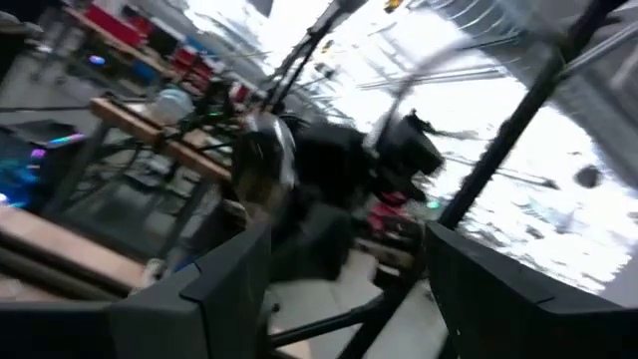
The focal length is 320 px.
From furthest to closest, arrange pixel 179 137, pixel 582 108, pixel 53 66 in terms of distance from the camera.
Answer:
pixel 53 66
pixel 582 108
pixel 179 137

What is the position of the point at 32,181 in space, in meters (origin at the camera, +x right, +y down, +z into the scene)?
(-1.560, -0.001, 1.726)

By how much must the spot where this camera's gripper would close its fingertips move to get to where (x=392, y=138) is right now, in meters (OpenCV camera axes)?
(0.056, -0.060, 0.192)

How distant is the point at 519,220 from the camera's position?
13.081ft

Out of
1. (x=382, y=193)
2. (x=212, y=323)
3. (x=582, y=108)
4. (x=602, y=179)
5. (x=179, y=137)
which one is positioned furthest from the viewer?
(x=602, y=179)

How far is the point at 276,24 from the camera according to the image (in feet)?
14.773

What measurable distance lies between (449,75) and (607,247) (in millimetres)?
2588

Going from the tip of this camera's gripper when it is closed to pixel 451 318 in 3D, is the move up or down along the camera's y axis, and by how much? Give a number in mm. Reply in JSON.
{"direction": "down", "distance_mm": 18}

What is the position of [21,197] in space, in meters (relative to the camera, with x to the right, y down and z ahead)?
(-1.622, 0.085, 1.729)

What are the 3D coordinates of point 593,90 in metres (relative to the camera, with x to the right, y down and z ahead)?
(2.276, -0.768, 2.668)

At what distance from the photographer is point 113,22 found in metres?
4.233

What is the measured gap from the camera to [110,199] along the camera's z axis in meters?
2.446

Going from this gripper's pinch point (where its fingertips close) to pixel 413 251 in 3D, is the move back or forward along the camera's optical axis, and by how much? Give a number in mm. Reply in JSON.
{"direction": "forward", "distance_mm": 157}

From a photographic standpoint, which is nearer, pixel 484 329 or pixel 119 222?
pixel 484 329

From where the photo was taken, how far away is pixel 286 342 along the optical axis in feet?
2.120

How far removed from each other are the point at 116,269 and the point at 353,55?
457.5cm

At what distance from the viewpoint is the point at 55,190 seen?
180.2cm

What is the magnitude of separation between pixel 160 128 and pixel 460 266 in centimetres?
202.8

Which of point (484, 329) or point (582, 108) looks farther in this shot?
point (582, 108)

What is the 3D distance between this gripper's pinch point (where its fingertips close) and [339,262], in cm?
13.7

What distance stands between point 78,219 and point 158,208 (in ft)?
2.547

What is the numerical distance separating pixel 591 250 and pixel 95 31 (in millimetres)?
6630

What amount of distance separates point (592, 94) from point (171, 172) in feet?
12.763

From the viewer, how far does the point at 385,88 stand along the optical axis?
187.95 inches

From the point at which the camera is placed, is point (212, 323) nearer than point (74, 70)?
Yes

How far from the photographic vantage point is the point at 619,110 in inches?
104.83

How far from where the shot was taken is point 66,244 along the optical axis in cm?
63.1
